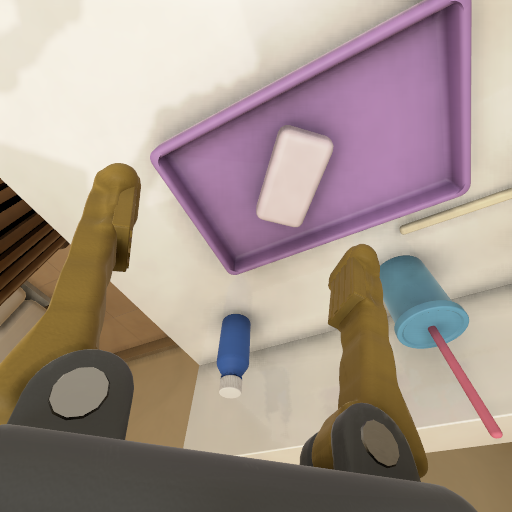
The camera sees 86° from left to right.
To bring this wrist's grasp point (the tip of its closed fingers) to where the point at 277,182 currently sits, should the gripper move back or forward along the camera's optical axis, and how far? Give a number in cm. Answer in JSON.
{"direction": "forward", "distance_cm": 11.4}

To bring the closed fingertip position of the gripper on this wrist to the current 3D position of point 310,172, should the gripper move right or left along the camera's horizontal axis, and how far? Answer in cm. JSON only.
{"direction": "right", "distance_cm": 5.3}

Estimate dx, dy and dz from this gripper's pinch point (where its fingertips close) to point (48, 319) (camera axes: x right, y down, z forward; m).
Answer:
(-0.041, 0.026, -0.075)

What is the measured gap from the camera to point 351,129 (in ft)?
0.81

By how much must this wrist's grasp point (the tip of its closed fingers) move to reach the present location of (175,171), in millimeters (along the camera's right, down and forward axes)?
(-74, -70, 132)

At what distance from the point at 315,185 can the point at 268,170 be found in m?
0.05

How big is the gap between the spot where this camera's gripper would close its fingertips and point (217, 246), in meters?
0.17

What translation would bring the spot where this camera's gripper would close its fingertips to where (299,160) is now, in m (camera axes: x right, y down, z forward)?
(0.043, -0.071, 0.102)

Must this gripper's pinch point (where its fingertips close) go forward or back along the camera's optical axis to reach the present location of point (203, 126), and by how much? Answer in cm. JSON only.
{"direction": "forward", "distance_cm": 9.1}

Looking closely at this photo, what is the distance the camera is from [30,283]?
1621 millimetres

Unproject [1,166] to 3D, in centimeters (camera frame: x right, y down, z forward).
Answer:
(-26.1, -9.2, 27.9)

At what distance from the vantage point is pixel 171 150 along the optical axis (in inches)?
9.39

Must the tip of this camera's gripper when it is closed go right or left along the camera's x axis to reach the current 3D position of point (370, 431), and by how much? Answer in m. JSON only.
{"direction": "right", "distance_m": 0.031}

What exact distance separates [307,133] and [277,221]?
0.09 metres

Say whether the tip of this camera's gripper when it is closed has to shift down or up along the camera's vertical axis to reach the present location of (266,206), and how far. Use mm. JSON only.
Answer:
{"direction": "up", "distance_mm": 36}

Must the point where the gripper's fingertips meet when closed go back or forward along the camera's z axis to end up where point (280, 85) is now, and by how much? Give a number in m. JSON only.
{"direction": "forward", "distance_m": 0.072}

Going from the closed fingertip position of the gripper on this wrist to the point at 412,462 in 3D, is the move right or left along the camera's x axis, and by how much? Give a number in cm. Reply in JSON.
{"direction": "right", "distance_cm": 4.0}

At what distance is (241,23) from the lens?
0.21 metres

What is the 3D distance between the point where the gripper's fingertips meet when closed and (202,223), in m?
0.16

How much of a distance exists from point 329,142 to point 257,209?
0.09m
